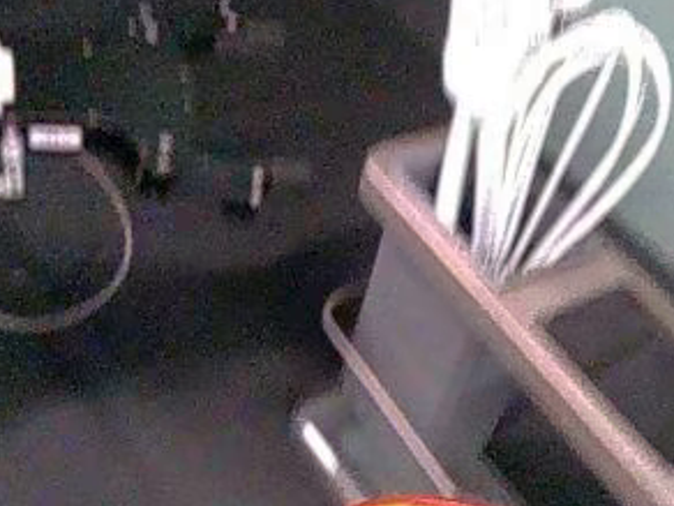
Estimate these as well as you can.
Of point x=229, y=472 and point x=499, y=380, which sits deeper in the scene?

point x=229, y=472

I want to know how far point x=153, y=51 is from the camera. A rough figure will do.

16 inches

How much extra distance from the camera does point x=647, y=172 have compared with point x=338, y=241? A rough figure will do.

16 inches

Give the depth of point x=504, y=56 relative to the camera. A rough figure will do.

11 inches

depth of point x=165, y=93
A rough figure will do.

16 inches

